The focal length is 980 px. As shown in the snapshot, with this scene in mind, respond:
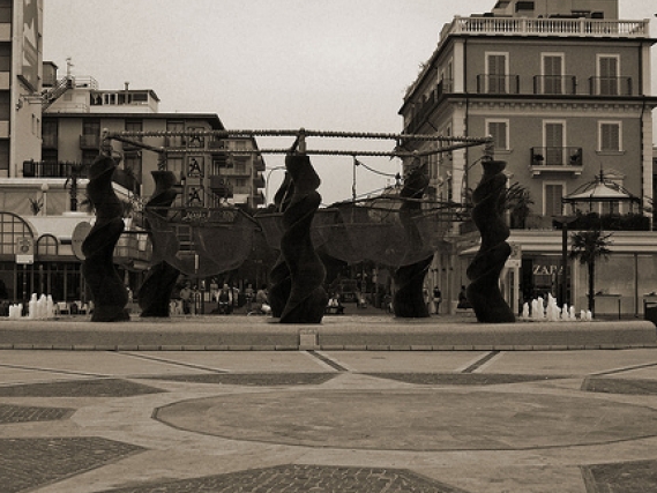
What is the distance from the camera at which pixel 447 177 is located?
187ft

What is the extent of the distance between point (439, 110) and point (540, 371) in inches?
1708

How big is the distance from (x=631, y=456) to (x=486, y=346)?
544 inches

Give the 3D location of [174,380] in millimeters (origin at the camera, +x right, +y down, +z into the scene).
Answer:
(-2496, 2177, 15820)

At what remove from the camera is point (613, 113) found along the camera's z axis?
187 feet

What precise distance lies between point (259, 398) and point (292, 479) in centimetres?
524

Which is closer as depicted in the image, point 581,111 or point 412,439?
point 412,439

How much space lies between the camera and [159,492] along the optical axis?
7.59 metres

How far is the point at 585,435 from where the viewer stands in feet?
33.9

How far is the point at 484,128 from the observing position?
5653 centimetres

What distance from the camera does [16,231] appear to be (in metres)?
43.1

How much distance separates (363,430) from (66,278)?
36.1m

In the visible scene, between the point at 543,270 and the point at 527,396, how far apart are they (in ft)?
121

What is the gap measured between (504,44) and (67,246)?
2727 centimetres

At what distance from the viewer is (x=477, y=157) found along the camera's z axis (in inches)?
2252

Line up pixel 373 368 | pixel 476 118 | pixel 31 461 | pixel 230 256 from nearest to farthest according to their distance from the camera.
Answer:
pixel 31 461 < pixel 373 368 < pixel 230 256 < pixel 476 118

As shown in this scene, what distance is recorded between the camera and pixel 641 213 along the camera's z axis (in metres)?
51.3

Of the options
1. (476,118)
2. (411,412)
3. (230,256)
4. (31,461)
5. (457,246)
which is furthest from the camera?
(476,118)

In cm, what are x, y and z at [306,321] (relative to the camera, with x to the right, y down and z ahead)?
(-54, 185, 2404)

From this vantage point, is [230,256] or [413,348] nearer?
[413,348]

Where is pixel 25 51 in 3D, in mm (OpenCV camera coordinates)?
(-19747, -12738, 63425)

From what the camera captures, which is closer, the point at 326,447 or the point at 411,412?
the point at 326,447

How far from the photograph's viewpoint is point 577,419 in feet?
37.7
